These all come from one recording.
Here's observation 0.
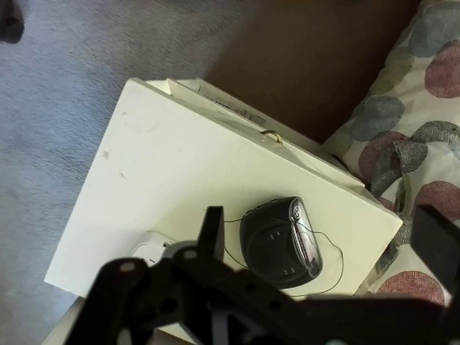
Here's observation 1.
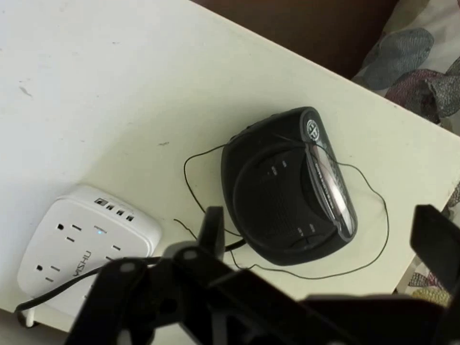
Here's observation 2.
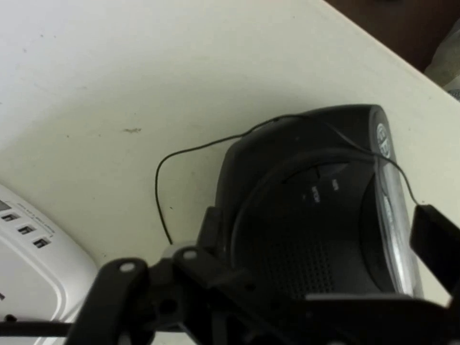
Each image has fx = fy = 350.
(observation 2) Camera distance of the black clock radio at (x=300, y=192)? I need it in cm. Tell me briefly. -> 15.7 cm, roughly.
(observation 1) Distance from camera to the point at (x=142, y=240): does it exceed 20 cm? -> Yes
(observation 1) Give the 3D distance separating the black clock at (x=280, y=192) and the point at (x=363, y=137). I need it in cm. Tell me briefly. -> ~10.4 cm
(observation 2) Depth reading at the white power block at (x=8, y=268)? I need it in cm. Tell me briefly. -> Maybe 17.1 cm.
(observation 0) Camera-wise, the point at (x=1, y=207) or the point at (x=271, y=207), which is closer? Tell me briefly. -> Should be the point at (x=271, y=207).
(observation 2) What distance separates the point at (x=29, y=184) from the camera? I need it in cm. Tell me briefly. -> About 21.1 cm from the camera.
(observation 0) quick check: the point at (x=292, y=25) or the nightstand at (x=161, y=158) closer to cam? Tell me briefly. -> Should be the nightstand at (x=161, y=158).
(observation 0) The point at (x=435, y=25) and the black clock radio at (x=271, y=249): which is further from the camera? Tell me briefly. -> The point at (x=435, y=25), by depth.
